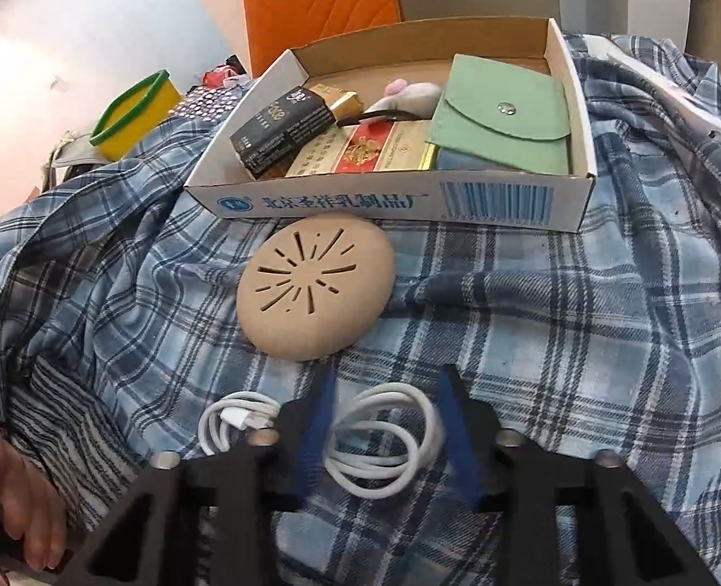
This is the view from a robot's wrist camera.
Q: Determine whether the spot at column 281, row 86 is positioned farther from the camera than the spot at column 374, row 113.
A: yes
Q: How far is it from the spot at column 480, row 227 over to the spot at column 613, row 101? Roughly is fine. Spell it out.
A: six inches
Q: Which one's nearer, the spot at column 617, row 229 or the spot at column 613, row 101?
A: the spot at column 617, row 229
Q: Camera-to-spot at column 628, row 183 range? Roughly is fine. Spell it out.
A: five inches
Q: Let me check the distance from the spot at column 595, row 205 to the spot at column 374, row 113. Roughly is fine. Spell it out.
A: five inches
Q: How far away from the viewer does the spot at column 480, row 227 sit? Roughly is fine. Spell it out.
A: six inches
